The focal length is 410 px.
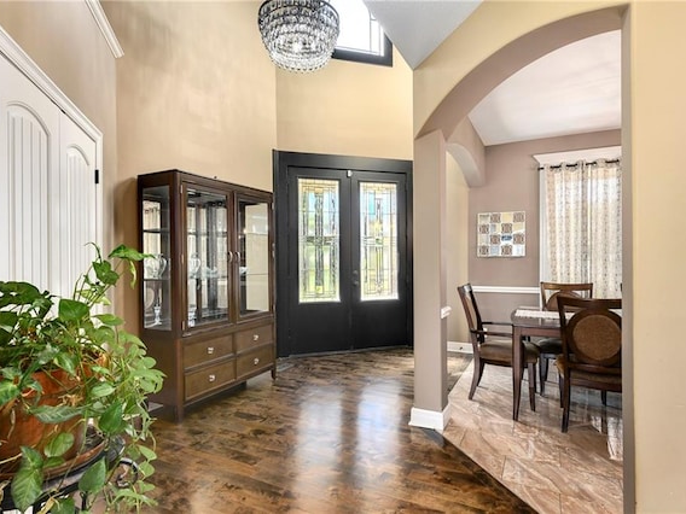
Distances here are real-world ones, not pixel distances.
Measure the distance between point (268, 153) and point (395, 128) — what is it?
1814 millimetres

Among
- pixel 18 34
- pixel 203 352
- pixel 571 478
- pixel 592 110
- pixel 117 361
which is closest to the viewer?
pixel 117 361

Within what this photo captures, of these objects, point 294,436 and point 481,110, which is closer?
point 294,436

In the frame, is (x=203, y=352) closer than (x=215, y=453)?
No

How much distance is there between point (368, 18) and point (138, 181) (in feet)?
13.4

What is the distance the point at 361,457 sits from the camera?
8.65 ft

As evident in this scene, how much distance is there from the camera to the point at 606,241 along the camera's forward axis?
4827 mm

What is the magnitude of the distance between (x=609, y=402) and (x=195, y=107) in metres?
4.70

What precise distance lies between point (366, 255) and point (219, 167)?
2.26 m

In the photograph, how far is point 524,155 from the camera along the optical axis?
17.7 ft

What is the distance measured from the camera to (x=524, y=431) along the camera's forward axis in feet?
10.2

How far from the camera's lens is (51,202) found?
2.04m

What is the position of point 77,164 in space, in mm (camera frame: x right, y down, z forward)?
(-1581, -551, 2447)

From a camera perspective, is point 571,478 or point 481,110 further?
point 481,110

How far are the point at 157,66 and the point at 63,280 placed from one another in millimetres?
2277

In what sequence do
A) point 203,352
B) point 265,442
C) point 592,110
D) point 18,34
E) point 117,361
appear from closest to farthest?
1. point 117,361
2. point 18,34
3. point 265,442
4. point 203,352
5. point 592,110

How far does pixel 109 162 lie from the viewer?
3095 millimetres

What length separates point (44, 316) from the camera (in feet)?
3.23

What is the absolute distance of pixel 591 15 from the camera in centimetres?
175

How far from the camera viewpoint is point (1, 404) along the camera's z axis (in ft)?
2.60

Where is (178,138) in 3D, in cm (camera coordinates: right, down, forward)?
(-154, -111, 384)

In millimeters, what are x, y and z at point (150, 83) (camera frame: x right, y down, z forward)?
(-1652, -1485, 3526)

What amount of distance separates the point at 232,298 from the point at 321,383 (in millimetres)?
1283
